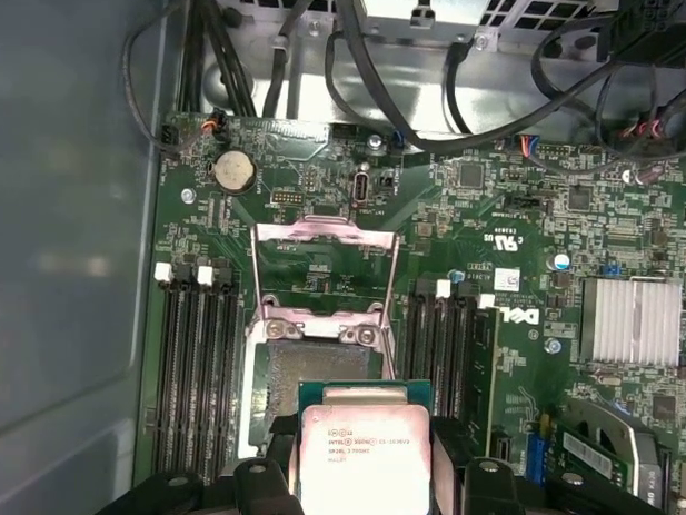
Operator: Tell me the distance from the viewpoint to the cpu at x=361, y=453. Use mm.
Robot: 141
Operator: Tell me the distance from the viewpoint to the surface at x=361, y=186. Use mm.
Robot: 219
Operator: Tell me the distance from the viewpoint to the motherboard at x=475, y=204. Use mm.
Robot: 232
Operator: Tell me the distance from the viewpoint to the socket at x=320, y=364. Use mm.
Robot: 224
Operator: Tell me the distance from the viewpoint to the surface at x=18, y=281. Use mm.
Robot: 136
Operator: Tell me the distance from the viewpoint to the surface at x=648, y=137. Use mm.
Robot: 229
